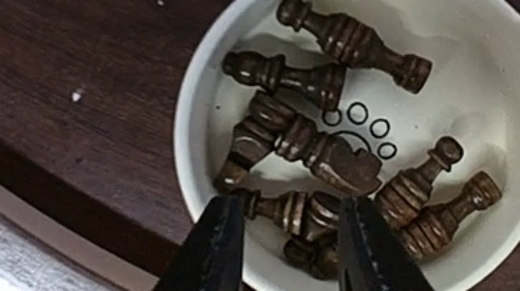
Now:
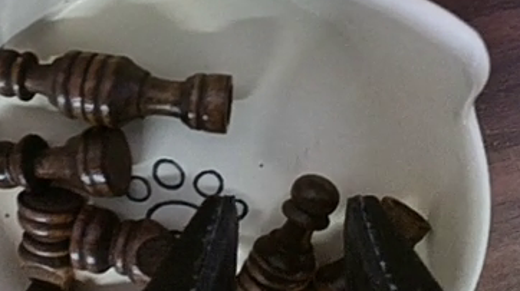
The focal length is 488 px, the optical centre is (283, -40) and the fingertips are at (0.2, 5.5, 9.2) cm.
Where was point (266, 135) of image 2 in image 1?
[428, 108]
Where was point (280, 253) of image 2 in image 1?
[419, 178]
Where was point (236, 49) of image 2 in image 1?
[431, 50]
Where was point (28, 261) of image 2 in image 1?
[244, 137]
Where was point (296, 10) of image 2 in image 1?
[471, 41]
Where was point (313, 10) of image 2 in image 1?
[485, 43]
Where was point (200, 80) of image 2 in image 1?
[416, 58]
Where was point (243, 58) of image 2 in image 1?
[434, 56]
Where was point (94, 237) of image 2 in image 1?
[305, 134]
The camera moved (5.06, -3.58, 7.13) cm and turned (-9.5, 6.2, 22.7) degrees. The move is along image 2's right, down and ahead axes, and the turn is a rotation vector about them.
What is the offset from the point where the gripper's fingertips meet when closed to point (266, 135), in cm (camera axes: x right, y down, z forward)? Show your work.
Same point in image 1: (428, 108)
Lens distortion: large, but it mostly cancels out here
Without the rotation = (428, 108) rotated by (9.5, -6.2, -22.7) degrees = (398, -31)
Disparity in y = -31 − 135 = -166 px
Pixels from centre = -31 − (-40) = 9 px
Depth = (focal length × move down − pixels from centre × move ahead) ÷ disparity = (488 × (-3.58) − 9 × 7.13) ÷ (-166) = (-1747.04 − 64.17) ÷ (-166) = -1811.21 ÷ (-166) = 10.9 cm
Right of the camera ≈ -0.4 cm
Down from the camera ≈ 4.1 cm
From the fingertips = (right, down, depth) − fingertips = (-0.4, 4.1, 10.9) − (0.2, 5.5, 9.2) = (-0.6, -1.4, 1.7) cm
Between the fingers? no
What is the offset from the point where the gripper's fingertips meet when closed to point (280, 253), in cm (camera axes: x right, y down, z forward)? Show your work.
Same point in image 1: (419, 178)
Lens distortion: too large to triangulate
Depth ≈ 9.4 cm
Right of the camera ≈ 0.0 cm
Down from the camera ≈ 6.5 cm
From the fingertips = (right, down, depth) − fingertips = (0.0, 6.5, 9.4) − (0.2, 5.5, 9.2) = (-0.2, 1.0, 0.2) cm
Between the fingers? maybe
